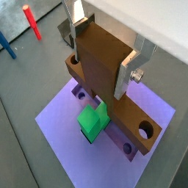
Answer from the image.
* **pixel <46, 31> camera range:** 49.3 centimeters
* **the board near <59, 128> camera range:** 26.2 centimeters
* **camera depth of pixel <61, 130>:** 26.0 centimeters
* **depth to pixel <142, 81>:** 34.9 centimeters
